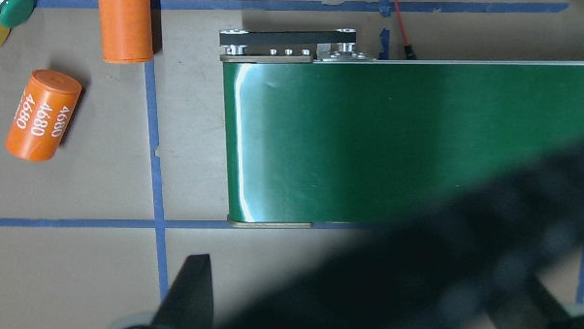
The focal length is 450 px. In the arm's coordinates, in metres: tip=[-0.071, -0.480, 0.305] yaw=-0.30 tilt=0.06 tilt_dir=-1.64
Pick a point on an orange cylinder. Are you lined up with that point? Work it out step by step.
Orange cylinder: at (51, 93)
Going straight down, the gripper lands at: (322, 118)
Gap right in the picture ≈ -0.256 m
Gap up in the picture ≈ 0.022 m
Picture right, in the arm's axes = (cos(yaw), sin(yaw)) = (cos(-0.30), sin(-0.30)) = (0.955, -0.296)
Picture up, in the arm's axes = (-sin(yaw), cos(yaw)) = (0.296, 0.955)
Move = gap right · picture right + gap up · picture up = -0.256 · (0.955, -0.296) + 0.022 · (0.296, 0.955) = (-0.238, 0.097) m
Goal = tip + move = (-0.071, -0.480) + (-0.238, 0.097) = (-0.309, -0.383) m
Distance to move = √((-0.238)² + 0.097²) = 0.257 m
Lined up (within 0.02 m)? 0.257 ≥ 0.02, so no
